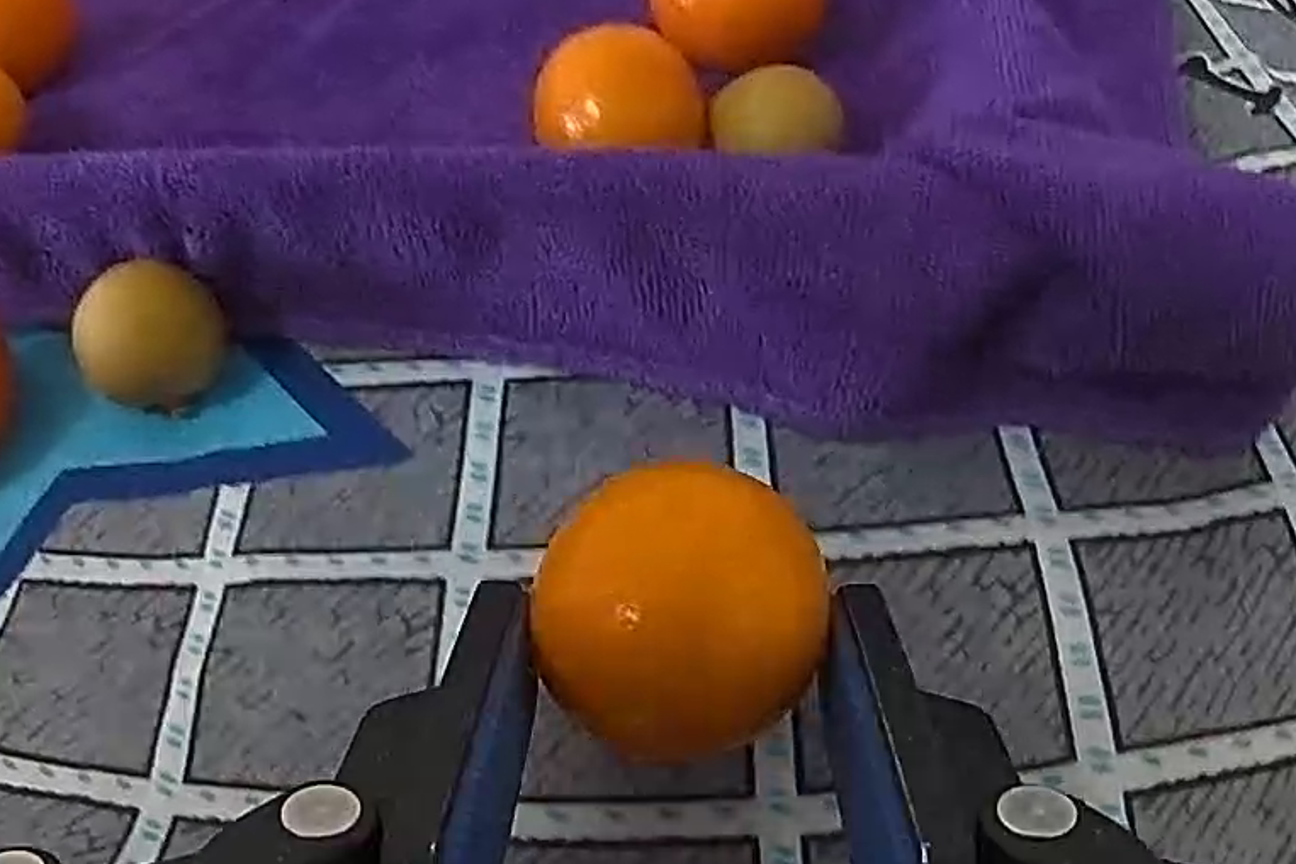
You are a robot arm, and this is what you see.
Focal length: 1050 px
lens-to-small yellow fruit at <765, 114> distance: 18.2 centimeters.
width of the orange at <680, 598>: 3.2 centimeters.
